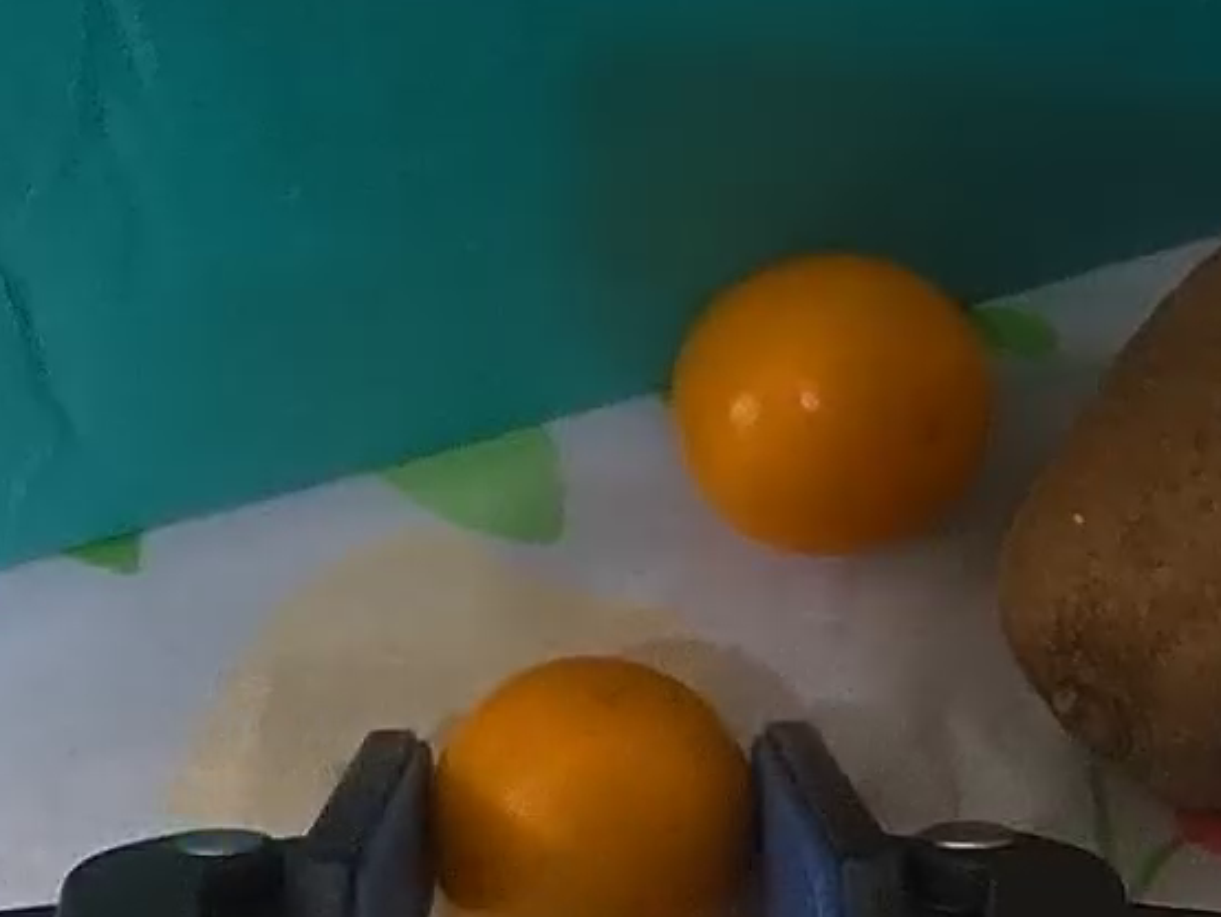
From this camera angle, which side of the smaller orange fruit at (593, 821) should you search to find the round orange fruit at (831, 402): right or left? -> right
After turning the printed photo 180 degrees, which side of the smaller orange fruit at (593, 821) is the round orange fruit at (831, 402) on, right or left? -> left
In a y-up frame laid over the photo, is the y component of the offset vector from the round orange fruit at (831, 402) toward the smaller orange fruit at (593, 821) negative or positive? -> negative
